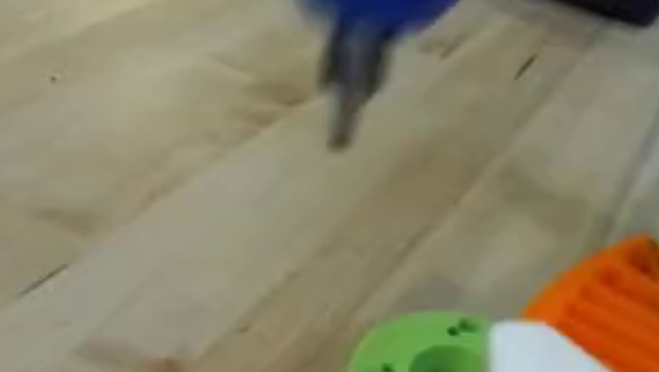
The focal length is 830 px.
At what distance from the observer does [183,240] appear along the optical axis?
0.46m

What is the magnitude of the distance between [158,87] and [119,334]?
0.782 ft

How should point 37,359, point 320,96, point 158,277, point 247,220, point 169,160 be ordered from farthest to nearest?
point 320,96, point 169,160, point 247,220, point 158,277, point 37,359

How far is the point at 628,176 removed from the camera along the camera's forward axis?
0.55 m

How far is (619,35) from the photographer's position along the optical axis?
2.466ft

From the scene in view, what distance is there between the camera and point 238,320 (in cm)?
40.8

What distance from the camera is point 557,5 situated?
792 millimetres

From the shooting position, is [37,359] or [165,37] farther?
[165,37]

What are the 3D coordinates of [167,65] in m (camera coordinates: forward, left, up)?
(0.622, 0.113, 0.086)

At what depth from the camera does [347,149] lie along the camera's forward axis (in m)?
0.55

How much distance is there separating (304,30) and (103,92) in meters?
0.18

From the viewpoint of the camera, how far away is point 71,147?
52.3 cm

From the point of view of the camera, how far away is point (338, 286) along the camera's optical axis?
1.422 ft

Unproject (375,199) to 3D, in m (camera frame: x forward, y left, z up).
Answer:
(0.501, -0.028, -0.008)

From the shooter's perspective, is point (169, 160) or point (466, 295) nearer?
point (466, 295)

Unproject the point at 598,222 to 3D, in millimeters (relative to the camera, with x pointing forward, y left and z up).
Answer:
(501, -168, -22)

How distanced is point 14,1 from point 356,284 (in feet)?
1.32

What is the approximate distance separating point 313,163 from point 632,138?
243 millimetres

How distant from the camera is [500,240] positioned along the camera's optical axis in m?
0.48

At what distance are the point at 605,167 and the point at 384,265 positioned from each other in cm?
19.9

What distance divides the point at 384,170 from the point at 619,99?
236mm

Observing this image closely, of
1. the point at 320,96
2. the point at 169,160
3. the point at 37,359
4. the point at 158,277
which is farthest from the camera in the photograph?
the point at 320,96

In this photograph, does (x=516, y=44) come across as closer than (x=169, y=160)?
No
